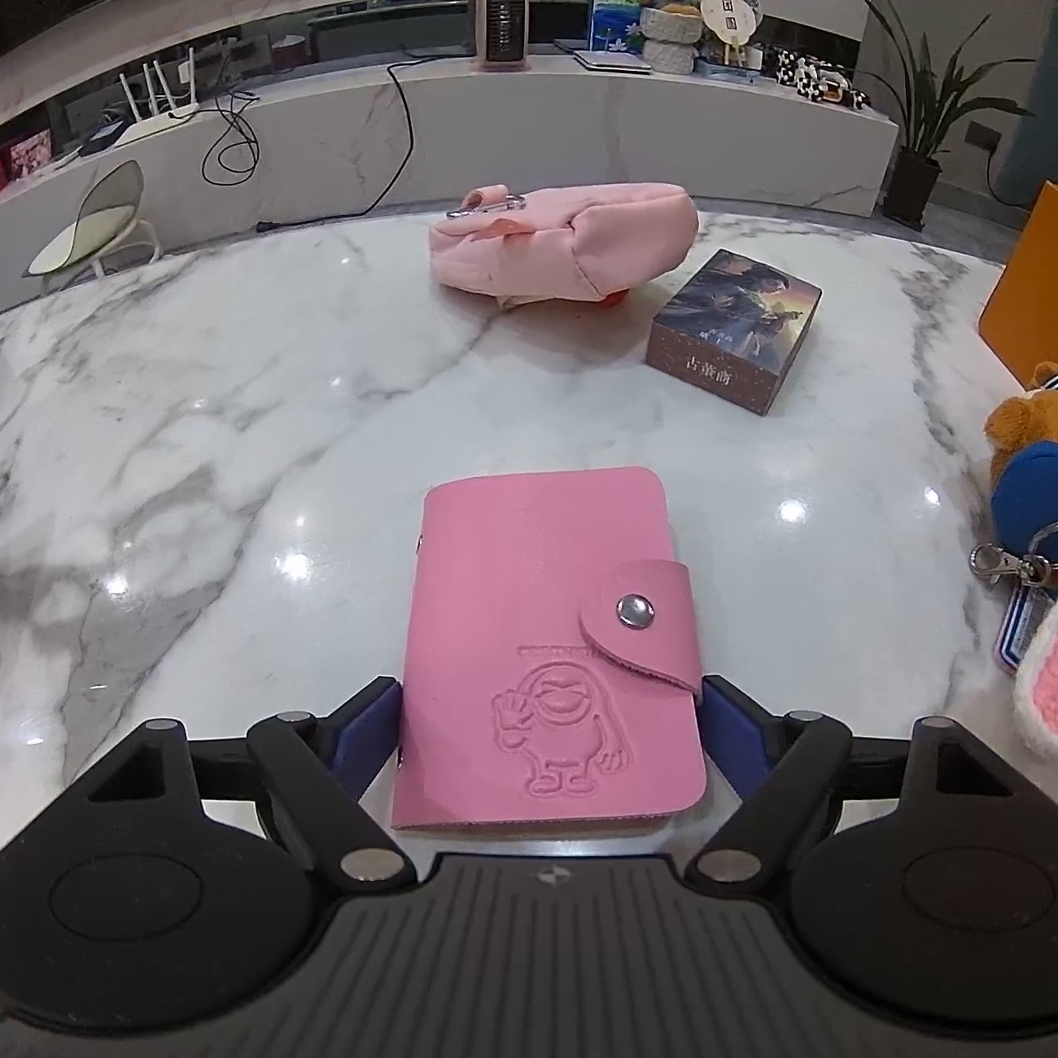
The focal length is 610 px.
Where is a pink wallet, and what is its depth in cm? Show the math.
Location: (550, 644)
Edge pixels: (404, 660), (699, 647)
Apparent size = √((699 - 404)² + (660 - 647)²) = 295 px
Real size ≈ 7.3 cm
Distance = focal length × real size / apparent size = 610 × 7.3 / 295 = 15.1 cm
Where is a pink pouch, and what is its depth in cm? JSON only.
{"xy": [563, 241], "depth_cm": 19.9}
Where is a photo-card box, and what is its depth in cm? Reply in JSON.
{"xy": [736, 330], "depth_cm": 23.2}
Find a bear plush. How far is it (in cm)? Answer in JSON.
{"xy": [1053, 455], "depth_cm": 16.1}
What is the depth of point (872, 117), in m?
1.088
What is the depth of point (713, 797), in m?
0.148
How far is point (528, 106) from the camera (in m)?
1.037
